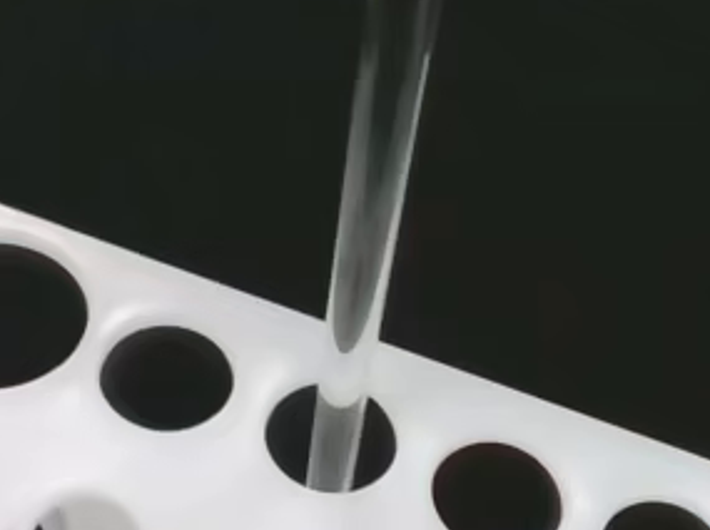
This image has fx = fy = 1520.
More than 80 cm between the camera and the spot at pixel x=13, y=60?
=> No.
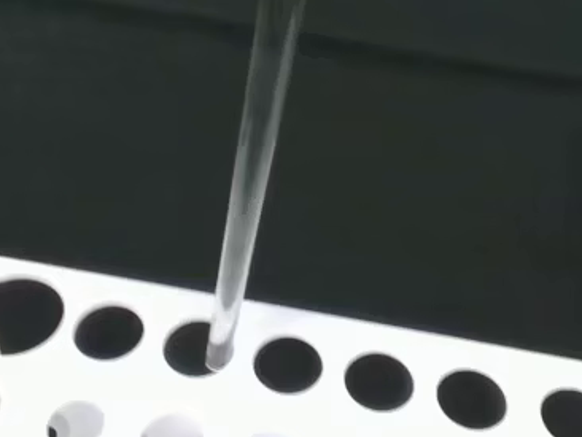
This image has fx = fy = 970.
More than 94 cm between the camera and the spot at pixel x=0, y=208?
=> No.
